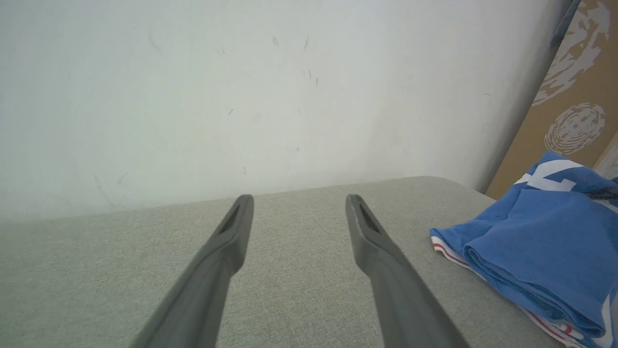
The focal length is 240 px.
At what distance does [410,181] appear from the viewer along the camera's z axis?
0.552 metres

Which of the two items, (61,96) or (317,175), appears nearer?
(61,96)

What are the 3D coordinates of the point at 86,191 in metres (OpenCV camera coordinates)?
(-0.419, 0.012, 0.431)

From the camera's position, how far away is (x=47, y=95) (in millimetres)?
347

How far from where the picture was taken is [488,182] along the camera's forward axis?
1047 millimetres

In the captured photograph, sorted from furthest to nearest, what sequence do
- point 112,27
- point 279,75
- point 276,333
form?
1. point 279,75
2. point 112,27
3. point 276,333

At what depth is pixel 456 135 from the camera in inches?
31.40

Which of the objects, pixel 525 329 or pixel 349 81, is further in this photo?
pixel 349 81

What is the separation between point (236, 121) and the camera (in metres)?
0.485

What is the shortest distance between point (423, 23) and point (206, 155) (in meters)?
0.596

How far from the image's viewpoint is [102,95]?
377 mm

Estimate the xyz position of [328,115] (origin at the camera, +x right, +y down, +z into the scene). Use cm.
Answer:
(4.7, -16.6, 56.5)

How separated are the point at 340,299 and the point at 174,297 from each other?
0.191 metres

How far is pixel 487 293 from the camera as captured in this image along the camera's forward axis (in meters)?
0.262

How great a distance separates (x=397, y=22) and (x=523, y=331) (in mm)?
603

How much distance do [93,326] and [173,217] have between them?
0.521 ft

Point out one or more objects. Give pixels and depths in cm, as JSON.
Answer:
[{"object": "white wall", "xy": [241, 96], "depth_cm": 46.8}]

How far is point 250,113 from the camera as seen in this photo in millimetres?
491
